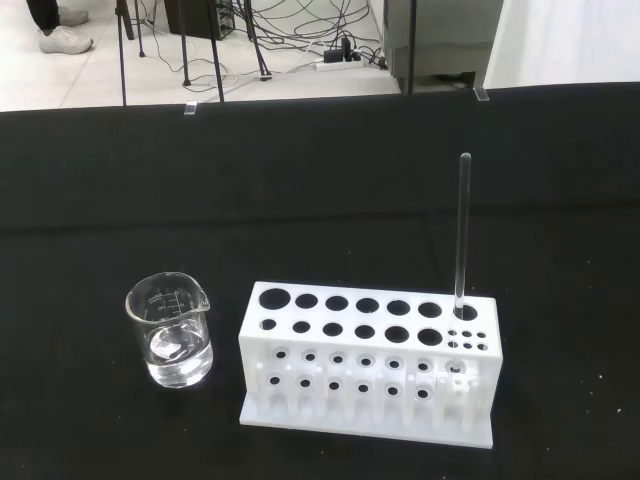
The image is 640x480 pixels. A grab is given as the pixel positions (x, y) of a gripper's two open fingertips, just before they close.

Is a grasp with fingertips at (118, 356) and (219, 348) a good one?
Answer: No

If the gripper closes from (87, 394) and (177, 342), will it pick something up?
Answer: No

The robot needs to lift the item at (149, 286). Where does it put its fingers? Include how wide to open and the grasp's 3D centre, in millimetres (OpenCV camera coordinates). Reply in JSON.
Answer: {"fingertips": [[121, 331], [216, 303]], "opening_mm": 90, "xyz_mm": [-145, 73, 584]}

